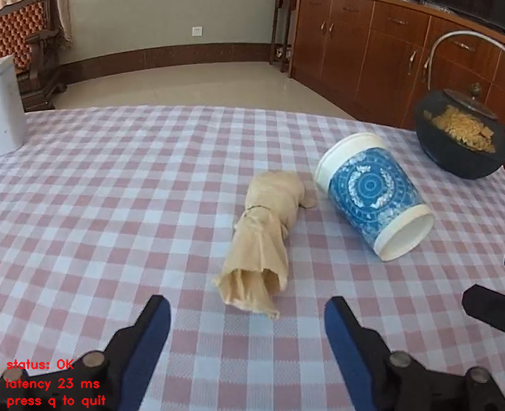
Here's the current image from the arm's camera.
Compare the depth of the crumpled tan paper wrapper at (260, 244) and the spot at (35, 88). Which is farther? the spot at (35, 88)
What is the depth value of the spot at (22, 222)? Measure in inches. 8.1 in
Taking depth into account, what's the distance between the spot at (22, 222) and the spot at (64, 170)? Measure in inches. 3.2 in
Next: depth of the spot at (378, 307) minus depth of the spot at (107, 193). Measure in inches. -2.7 in
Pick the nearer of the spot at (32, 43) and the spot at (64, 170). the spot at (64, 170)
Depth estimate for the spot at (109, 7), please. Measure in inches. 67.9 in
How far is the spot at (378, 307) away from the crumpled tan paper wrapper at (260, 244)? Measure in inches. 3.8 in
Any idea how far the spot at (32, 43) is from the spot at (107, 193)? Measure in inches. 73.1 in
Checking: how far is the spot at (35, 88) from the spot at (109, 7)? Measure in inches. 37.3 in
